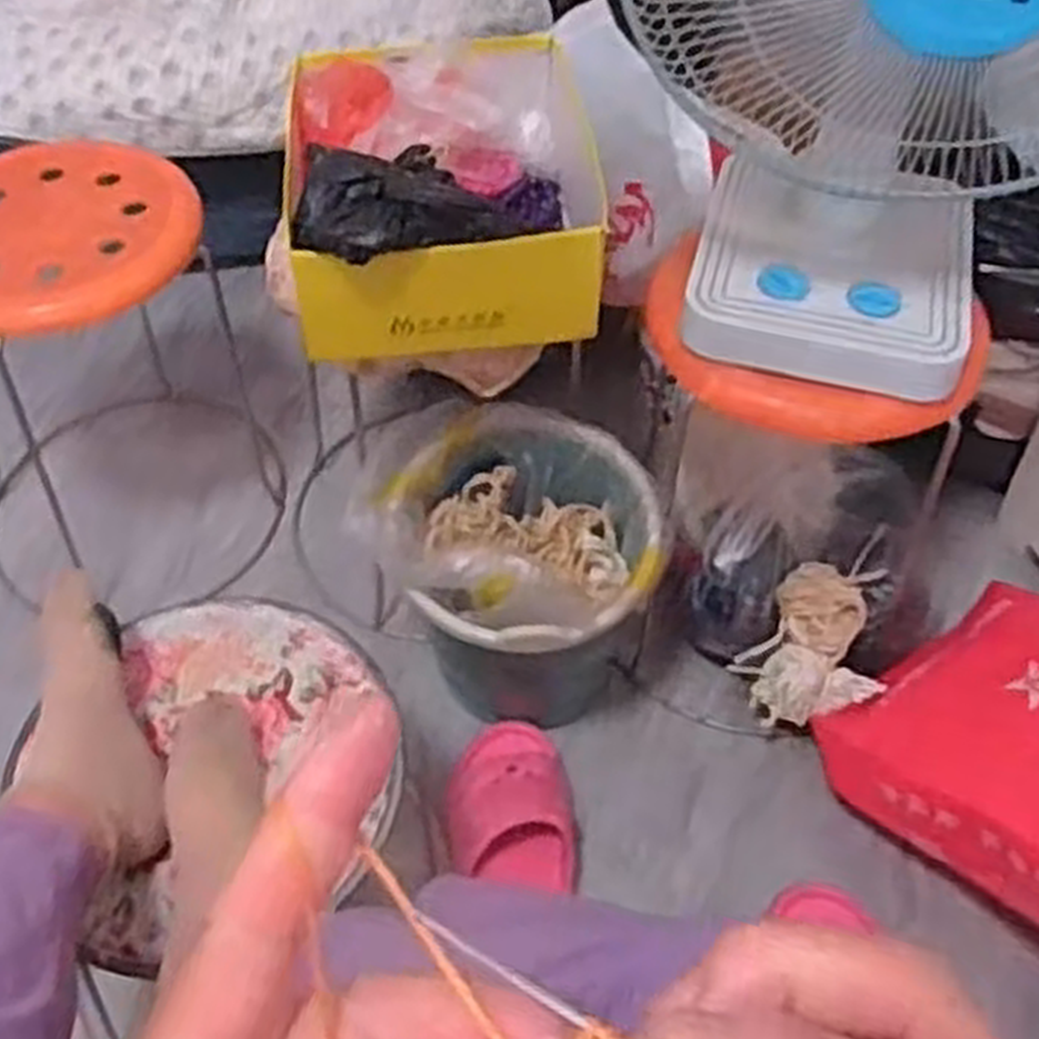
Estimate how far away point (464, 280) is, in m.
0.93
